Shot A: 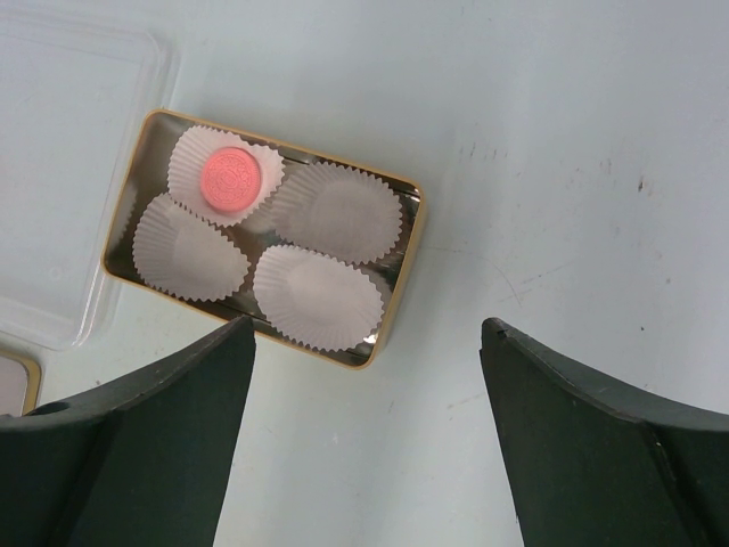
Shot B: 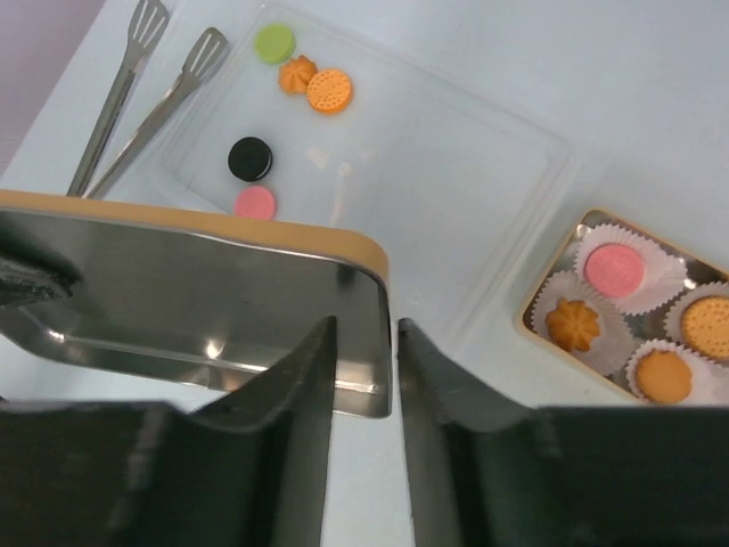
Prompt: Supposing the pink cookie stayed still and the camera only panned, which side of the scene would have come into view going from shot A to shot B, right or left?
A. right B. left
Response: B

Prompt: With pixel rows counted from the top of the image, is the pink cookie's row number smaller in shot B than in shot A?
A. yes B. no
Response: B

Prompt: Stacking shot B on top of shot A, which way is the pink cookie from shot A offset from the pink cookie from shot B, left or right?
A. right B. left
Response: B

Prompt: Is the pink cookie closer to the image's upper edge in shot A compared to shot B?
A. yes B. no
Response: A

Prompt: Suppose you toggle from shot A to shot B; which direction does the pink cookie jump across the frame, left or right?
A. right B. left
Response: A

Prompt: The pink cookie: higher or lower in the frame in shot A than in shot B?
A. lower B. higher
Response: B

